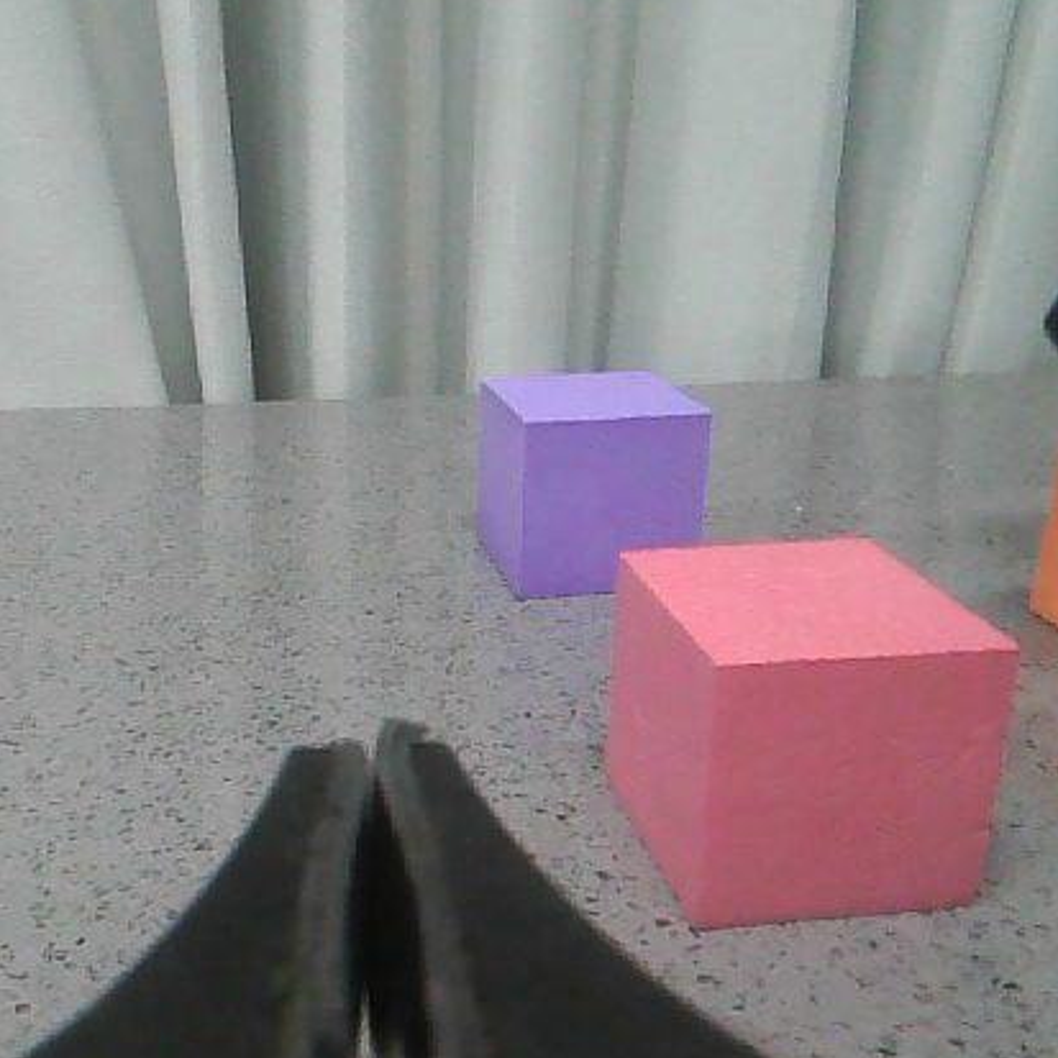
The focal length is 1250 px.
Q1. To tow the pink-red cube at <810, 708> further from the centre of the photo, which side of it should the rope be tied to, right or left?
[a] left [b] right
A1. [b]

Q2. If this photo were printed and then turned round through a half circle, which side would the pink-red cube at <810, 708> be on, right or left?
[a] right [b] left
A2. [b]

